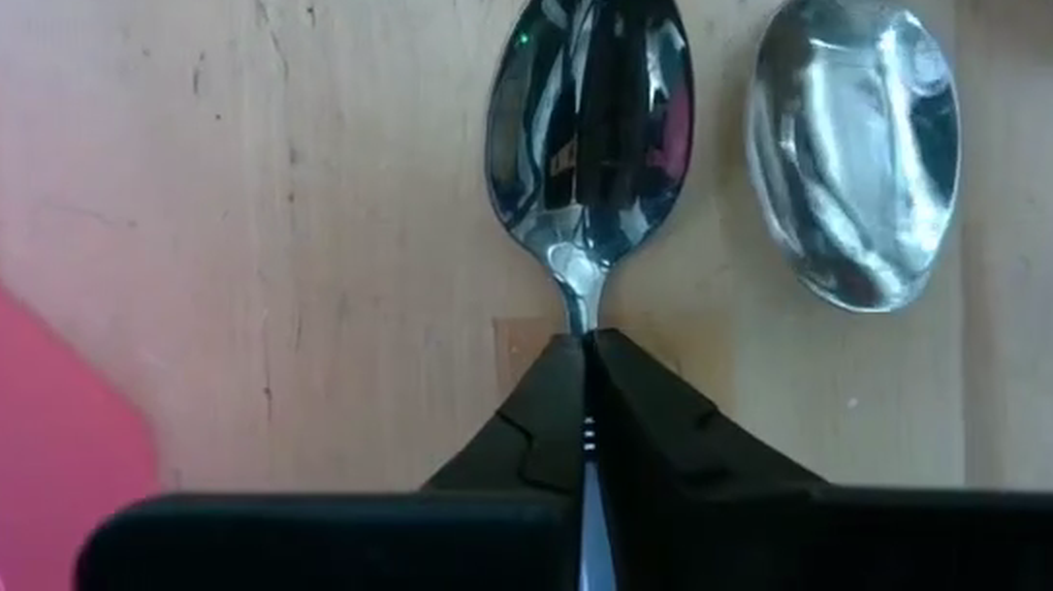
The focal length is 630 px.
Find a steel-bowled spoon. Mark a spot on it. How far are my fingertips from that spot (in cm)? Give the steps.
Where the fingertips would meet: pixel (581, 357), depth ≈ 11.0 cm
Steel-bowled spoon: pixel (852, 109), depth ≈ 8.7 cm
Forward = object depth - fingertip depth = 8.7 - 11.0 = -2.3 cm
Right of the fingertips ≈ 3.6 cm
Down from the fingertips ≈ -3.8 cm
Straight-line distance = sqrt(forward^2 + right^2 + down^2) = sqrt((-2.3)^2 + 3.6^2 + (-3.8)^2) = 5.7 cm
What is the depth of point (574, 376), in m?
0.09
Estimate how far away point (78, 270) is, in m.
0.10
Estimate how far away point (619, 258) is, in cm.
9.4
